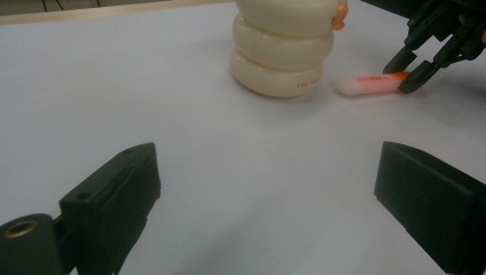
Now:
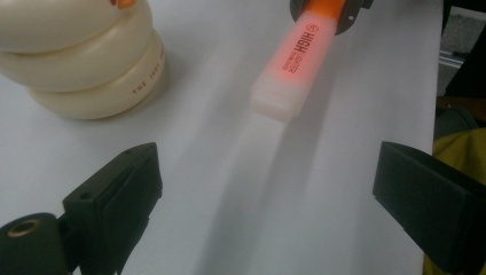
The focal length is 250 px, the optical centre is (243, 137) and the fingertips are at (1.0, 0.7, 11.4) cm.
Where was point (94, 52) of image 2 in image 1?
[290, 46]
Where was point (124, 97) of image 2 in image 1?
[289, 86]
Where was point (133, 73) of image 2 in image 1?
[304, 74]
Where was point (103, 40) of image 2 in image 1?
[299, 43]
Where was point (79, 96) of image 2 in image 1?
[264, 70]
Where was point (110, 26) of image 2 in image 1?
[311, 37]
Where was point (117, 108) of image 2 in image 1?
[280, 91]
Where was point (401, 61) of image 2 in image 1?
out of view
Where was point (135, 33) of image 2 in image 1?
[318, 52]
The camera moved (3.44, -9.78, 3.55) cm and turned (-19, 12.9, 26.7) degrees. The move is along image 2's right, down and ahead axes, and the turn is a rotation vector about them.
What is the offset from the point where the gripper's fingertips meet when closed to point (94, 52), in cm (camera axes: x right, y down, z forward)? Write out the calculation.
In image 1: (290, 46)
Lens distortion: small
Without the rotation = (290, 46) rotated by (19, -12.9, -26.7) degrees = (161, -64)
Disparity in y = -64 - 52 = -116 px
Pixels from centre = -64 - 137 = -201 px
Depth = (focal length × move down - pixels from centre × move ahead) / disparity = (250 × (-9.78) - (-201) × 3.55) / (-116) = (-2445 - (-713.55)) / (-116) = -1731.45 / (-116) = 14.9 cm
Right of the camera ≈ -9.0 cm
Down from the camera ≈ -5.2 cm
From the fingertips = (right, down, depth) - fingertips = (-9.0, -5.2, 14.9) - (1.0, 0.7, 11.4) = (-10.0, -5.9, 3.5) cm
If I closed now, would that point be between the fingertips? no
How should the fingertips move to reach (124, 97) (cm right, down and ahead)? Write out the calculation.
In image 1: (289, 86)
Lens distortion: small
Without the rotation = (289, 86) rotated by (19, -12.9, -26.7) degrees = (184, -12)
Disparity in y = -12 - 97 = -109 px
Pixels from centre = -12 - 137 = -149 px
Depth = (focal length × move down - pixels from centre × move ahead) / disparity = (250 × (-9.78) - (-149) × 3.55) / (-109) = (-2445 - (-528.95)) / (-109) = -1916.05 / (-109) = 17.6 cm
Right of the camera = (x - centre x) × depth / focal length = (124 - 243) × 17.6 / 250 = -8.4 cm
Down from the camera = (y - centre y) × depth / focal length = (97 - 137) × 17.6 / 250 = -2.8 cm
From the fingertips = (right, down, depth) - fingertips = (-8.4, -2.8, 17.6) - (1.0, 0.7, 11.4) = (-9.4, -3.5, 6.2) cm
If I closed now, would that point be between the fingertips? no
